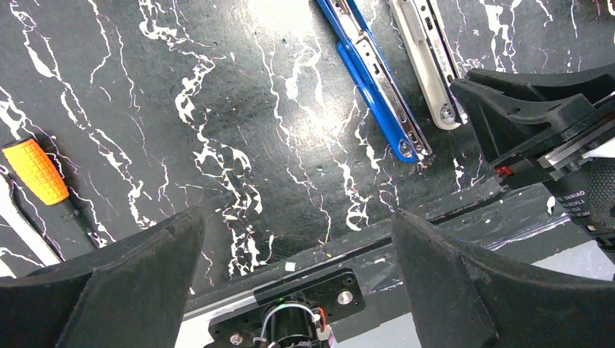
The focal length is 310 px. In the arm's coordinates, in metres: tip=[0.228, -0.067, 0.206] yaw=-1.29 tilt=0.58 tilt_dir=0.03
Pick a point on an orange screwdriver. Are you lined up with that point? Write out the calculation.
Orange screwdriver: pixel (30, 163)
Where the gripper would land: (270, 137)
Error right in the picture: about -0.218 m
Error up in the picture: about -0.014 m
Picture right, in the arm's axes = (cos(yaw), sin(yaw)) = (cos(-1.29), sin(-1.29)) = (0.277, -0.961)
Picture up, in the arm's axes = (-sin(yaw), cos(yaw)) = (0.961, 0.277)
Move = error right * picture right + error up * picture up = -0.218 * (0.277, -0.961) + (-0.014) * (0.961, 0.277) = (-0.074, 0.206) m
New position = tip + move = (0.228, -0.067) + (-0.074, 0.206) = (0.154, 0.139) m
Length of the move = sqrt((-0.074)^2 + 0.206^2) = 0.219 m
Lined up (within 0.02 m)? 0.219 >= 0.02, so no
